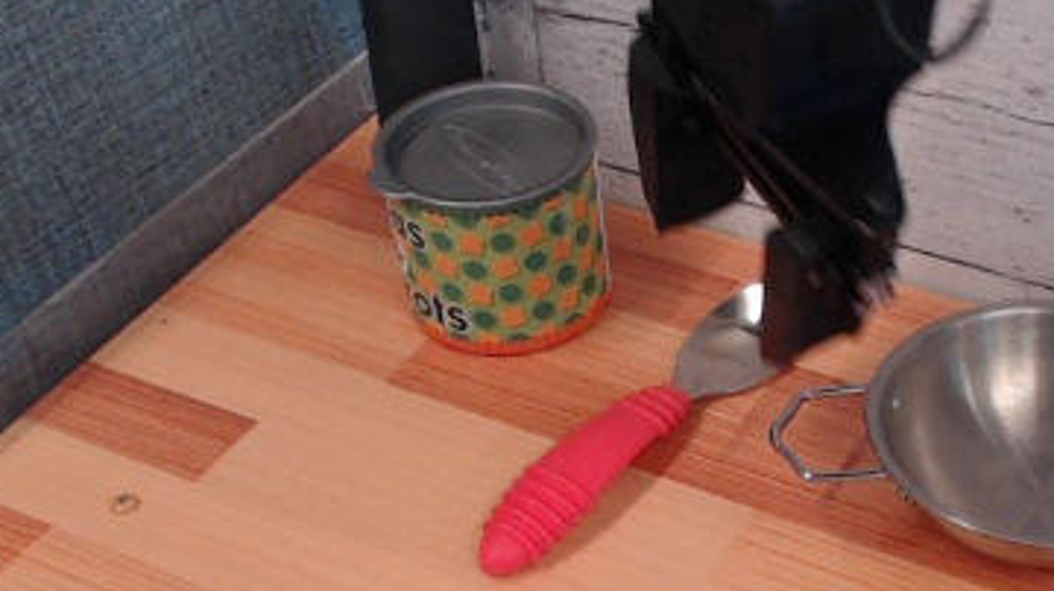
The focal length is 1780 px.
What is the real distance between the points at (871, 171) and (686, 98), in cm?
6.7
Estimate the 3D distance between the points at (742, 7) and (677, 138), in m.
0.071
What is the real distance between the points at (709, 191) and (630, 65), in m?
0.046
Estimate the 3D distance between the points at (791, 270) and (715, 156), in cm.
7.0
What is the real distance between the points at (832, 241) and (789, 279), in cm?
1.4
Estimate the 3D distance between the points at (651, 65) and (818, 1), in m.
0.065
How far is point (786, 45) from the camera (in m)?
0.372
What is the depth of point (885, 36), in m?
0.388
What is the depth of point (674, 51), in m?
0.422
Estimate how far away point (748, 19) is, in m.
0.370
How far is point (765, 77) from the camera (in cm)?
37.7
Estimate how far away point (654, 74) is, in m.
0.422
